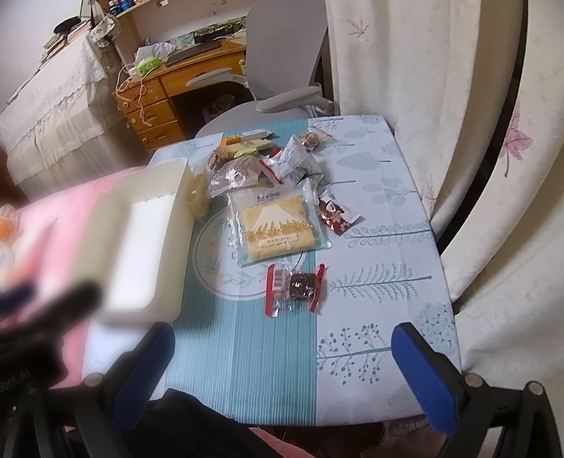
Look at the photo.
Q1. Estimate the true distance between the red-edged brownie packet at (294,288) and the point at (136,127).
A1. 157.1 cm

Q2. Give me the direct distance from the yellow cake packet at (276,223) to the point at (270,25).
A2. 91.3 cm

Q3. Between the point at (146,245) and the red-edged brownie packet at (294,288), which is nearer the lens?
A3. the red-edged brownie packet at (294,288)

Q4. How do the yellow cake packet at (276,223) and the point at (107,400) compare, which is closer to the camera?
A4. the point at (107,400)

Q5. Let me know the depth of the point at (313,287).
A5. 36.1 cm

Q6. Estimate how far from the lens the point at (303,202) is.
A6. 44.7 cm

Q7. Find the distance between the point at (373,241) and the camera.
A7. 40.6 cm

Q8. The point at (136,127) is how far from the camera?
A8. 139.4 cm

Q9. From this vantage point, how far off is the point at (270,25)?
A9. 82.8 cm

